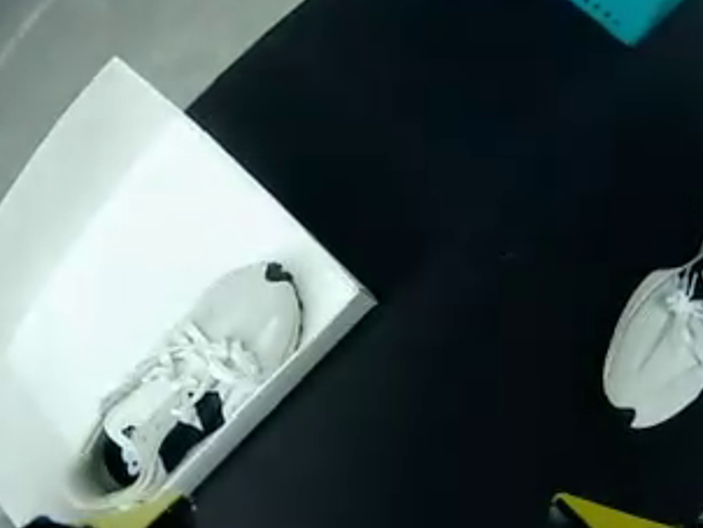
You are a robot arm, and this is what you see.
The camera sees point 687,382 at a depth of 0.344 meters.
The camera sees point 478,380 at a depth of 0.427 meters.
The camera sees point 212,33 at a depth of 1.423 meters.
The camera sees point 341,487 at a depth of 0.429 meters.
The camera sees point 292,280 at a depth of 0.425 meters.
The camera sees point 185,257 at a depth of 0.481 meters.
